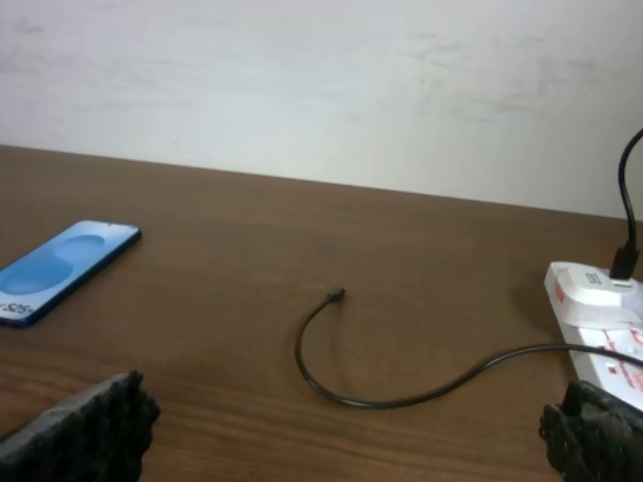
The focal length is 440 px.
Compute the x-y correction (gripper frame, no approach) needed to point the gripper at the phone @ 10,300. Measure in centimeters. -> Move 28.4 centimeters to the left and 12.0 centimeters down.
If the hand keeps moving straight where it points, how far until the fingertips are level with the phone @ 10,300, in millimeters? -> Estimated 224 millimeters.
